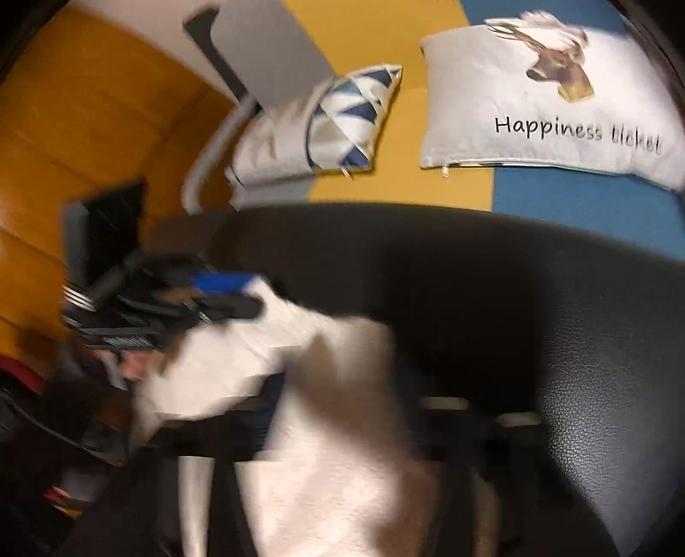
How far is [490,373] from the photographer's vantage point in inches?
3.80

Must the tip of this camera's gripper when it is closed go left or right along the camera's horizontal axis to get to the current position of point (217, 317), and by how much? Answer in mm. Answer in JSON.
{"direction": "left", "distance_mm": 81}

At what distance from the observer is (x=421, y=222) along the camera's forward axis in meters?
0.146

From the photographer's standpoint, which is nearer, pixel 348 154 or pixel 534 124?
pixel 534 124

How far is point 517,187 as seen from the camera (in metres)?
0.283

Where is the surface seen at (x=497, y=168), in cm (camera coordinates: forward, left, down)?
(30.9, -23.6, -17.4)

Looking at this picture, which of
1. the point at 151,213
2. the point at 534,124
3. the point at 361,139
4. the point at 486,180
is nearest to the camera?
the point at 534,124

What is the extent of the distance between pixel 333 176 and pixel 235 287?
409 mm

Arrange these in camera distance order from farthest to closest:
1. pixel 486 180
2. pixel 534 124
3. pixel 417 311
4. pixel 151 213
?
pixel 151 213, pixel 486 180, pixel 534 124, pixel 417 311

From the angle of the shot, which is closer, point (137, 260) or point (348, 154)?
point (137, 260)

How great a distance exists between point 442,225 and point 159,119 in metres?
1.434

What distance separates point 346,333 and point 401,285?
3.9 centimetres

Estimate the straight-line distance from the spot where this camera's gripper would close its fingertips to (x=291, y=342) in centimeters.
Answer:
3.6

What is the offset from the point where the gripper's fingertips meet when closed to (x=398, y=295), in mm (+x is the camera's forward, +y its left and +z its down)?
(8, -31, -32)

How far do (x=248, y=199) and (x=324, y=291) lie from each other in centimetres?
65.9

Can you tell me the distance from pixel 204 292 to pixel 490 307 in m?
0.177

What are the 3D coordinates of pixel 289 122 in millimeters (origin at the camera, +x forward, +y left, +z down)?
(509, 110, -372)

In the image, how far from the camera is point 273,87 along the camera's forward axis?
65.6 centimetres

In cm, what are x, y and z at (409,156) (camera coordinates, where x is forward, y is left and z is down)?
(41.5, -12.6, -23.0)

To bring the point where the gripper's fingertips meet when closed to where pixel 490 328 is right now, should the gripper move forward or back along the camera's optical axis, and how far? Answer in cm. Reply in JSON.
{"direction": "back", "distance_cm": 2.6}

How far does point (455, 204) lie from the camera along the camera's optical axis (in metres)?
0.337

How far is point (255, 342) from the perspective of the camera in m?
0.167

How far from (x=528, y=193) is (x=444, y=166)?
5.53 inches

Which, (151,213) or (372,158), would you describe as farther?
(151,213)

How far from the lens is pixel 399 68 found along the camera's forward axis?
443mm

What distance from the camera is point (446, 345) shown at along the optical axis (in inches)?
4.45

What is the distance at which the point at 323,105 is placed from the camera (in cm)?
45.0
